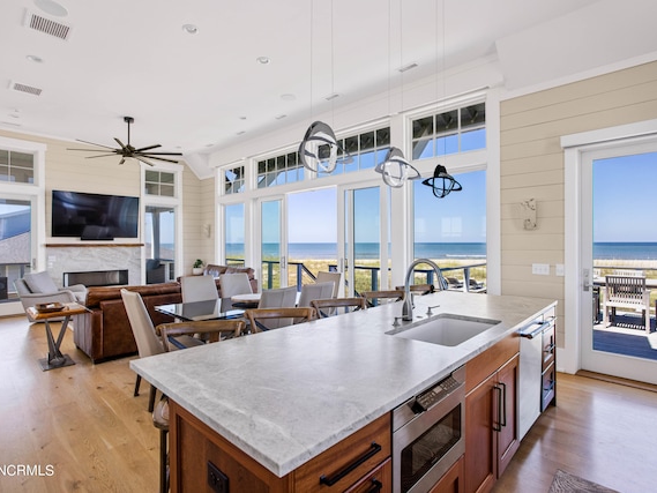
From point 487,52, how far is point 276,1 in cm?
249

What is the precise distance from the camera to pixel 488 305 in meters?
2.82

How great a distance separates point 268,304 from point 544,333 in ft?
7.51

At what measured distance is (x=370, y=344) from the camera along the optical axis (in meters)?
1.78

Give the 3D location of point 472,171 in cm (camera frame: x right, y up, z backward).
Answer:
(187, 98, -476)

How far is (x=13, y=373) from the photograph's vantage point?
152 inches

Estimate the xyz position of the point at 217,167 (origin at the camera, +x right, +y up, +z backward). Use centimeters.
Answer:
(-269, 191, -873)

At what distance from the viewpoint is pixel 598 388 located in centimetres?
347

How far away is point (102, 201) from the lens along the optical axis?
7.65 meters

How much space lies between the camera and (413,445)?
1.30m

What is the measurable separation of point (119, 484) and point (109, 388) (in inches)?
65.0

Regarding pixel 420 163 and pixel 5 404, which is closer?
pixel 5 404

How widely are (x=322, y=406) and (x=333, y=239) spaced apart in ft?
17.9

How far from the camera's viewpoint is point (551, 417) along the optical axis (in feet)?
9.57

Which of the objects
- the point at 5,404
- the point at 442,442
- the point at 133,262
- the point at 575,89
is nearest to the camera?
the point at 442,442

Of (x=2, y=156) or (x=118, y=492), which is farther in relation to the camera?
(x=2, y=156)

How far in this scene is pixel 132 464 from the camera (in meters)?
2.30

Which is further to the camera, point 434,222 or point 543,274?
point 434,222

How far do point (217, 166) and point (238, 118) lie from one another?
8.48 ft

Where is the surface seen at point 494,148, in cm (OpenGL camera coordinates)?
(198, 117, -438)

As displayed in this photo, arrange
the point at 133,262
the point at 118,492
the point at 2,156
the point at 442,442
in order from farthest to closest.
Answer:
1. the point at 133,262
2. the point at 2,156
3. the point at 118,492
4. the point at 442,442

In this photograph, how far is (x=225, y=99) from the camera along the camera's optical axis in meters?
5.49

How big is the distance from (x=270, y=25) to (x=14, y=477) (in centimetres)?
410
